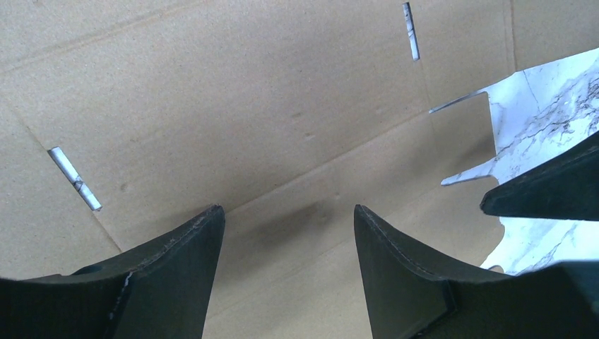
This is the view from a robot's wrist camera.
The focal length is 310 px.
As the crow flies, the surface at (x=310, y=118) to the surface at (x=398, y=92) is 5 centimeters.
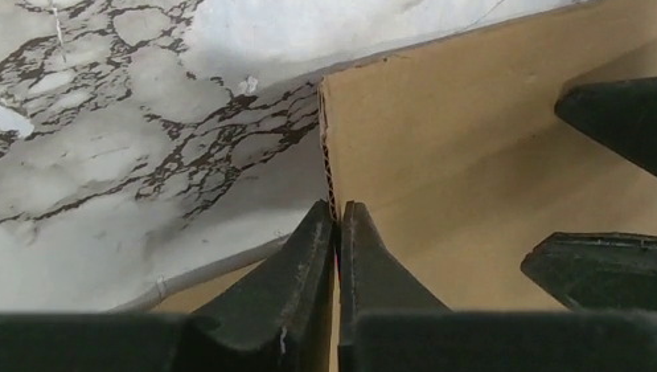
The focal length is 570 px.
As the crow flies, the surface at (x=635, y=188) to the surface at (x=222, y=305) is 23 centimeters.
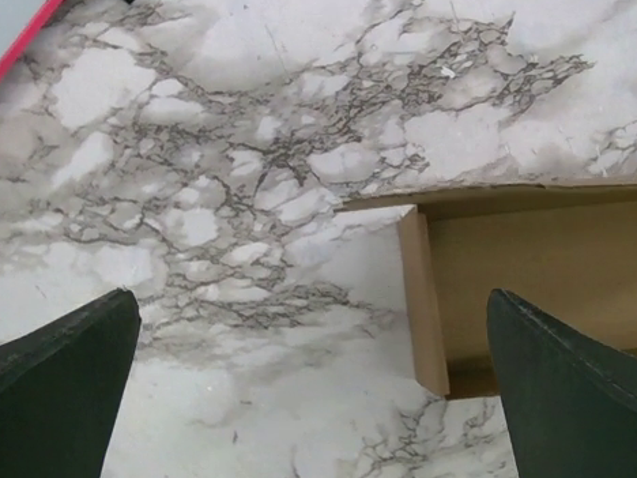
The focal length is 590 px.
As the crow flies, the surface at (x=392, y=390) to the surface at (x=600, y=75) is 23 centimeters.
